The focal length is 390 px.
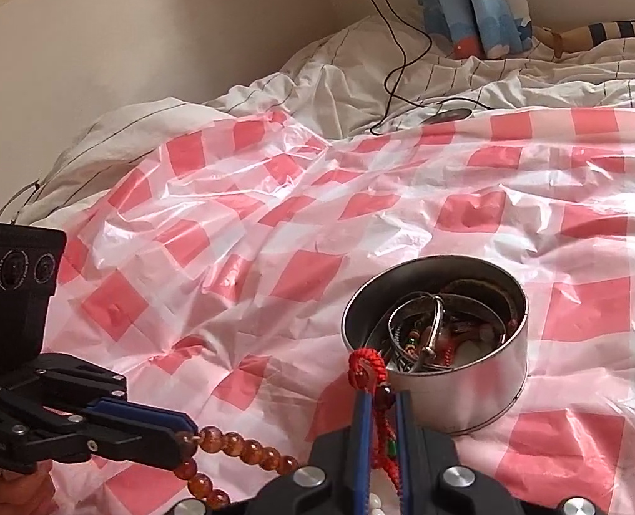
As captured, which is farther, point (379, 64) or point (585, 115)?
point (379, 64)

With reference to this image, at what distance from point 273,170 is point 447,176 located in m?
0.270

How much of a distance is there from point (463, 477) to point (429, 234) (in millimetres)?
271

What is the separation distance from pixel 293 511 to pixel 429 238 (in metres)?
0.281

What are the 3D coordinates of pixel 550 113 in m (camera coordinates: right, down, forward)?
(0.278, -0.192, 0.393)

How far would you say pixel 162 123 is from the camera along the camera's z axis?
0.489 meters

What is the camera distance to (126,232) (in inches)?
15.45

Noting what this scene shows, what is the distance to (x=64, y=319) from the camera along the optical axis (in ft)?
1.065

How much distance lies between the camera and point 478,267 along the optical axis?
0.212m

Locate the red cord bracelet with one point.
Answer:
(381, 439)

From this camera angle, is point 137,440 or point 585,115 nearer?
point 137,440

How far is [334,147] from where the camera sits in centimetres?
64.6

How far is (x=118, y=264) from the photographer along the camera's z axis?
36.3 centimetres

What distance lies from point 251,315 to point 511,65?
0.708 metres

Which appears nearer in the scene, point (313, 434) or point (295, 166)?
point (313, 434)

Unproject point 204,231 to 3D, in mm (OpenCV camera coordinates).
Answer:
(-132, -33, 436)

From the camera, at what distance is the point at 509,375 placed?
15.9 cm

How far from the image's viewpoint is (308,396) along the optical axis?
0.226 meters
